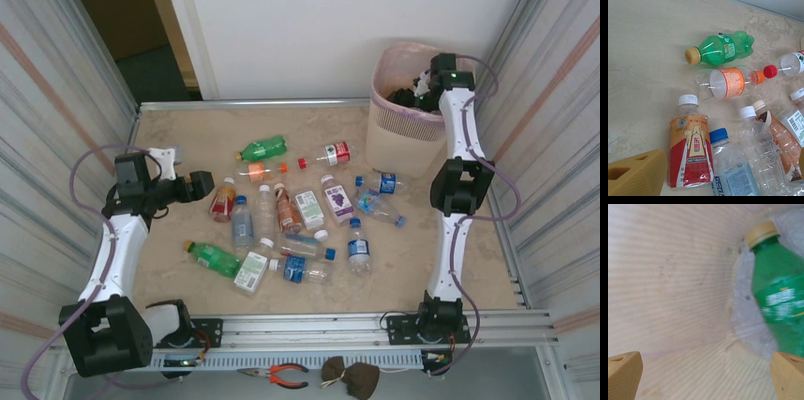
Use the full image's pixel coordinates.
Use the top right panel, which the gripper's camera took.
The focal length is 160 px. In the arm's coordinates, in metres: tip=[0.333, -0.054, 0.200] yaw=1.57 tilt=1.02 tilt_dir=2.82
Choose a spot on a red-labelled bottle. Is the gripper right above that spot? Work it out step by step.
Red-labelled bottle: at (690, 152)
Where the gripper would land: (683, 167)
Gap right in the image ≈ 0.007 m
Gap up in the image ≈ 0.018 m
Image right, in the arm's axes = (cos(yaw), sin(yaw)) = (cos(1.57), sin(1.57)) = (0.001, 1.000)
Image up, in the arm's axes = (-sin(yaw), cos(yaw)) = (-1.000, 0.001)
Move = gap right × image right + gap up × image up = 0.007 × (0.001, 1.000) + 0.018 × (-1.000, 0.001) = (-0.018, 0.007) m
Goal = tip + move = (0.333, -0.054) + (-0.018, 0.007) = (0.315, -0.047) m
Distance to move = √((-0.018)² + 0.007²) = 0.019 m
Lined up (within 0.02 m)? 0.019 < 0.02, so yes
